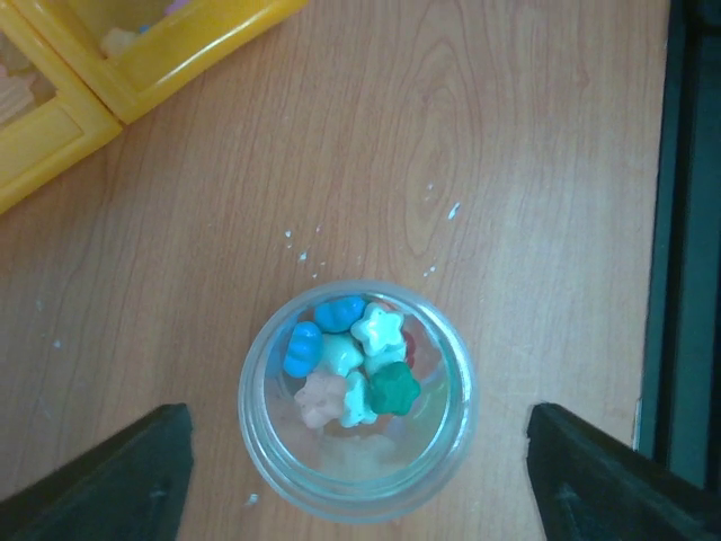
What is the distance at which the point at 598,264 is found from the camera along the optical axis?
25.0 centimetres

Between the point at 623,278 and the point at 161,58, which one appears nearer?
the point at 161,58

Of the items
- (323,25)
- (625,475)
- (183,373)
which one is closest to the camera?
(625,475)

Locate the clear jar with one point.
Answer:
(270, 450)

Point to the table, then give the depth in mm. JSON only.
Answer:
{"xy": [507, 169], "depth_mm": 255}

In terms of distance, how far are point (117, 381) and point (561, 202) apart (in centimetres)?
27.0

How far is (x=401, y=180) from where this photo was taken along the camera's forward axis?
0.832ft

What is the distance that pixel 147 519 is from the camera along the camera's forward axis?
80 millimetres

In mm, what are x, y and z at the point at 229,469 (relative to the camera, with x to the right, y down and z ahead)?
(-69, 106, 236)

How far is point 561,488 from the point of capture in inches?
3.17

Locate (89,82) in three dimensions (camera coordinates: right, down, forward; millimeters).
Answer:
(-127, -90, 208)

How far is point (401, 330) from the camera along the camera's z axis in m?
0.21

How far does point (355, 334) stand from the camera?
19.8 centimetres

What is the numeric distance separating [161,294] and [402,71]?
7.49 inches

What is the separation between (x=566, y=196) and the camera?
0.833 ft

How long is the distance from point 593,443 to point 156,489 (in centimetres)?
7.8

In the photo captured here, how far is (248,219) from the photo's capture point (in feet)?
0.82

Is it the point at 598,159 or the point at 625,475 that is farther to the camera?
the point at 598,159

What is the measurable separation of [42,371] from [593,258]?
31.5 cm
